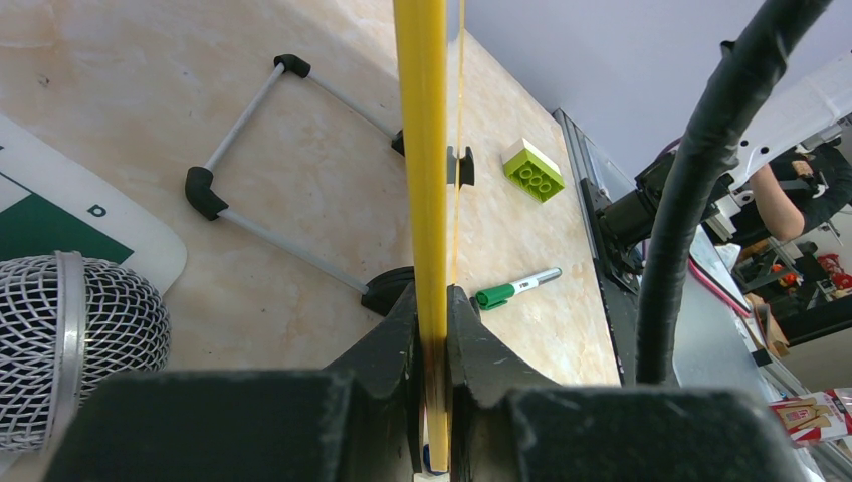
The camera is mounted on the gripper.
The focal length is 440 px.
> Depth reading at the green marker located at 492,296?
About 12.0 inches.
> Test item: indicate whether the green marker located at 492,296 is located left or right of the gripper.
Right.
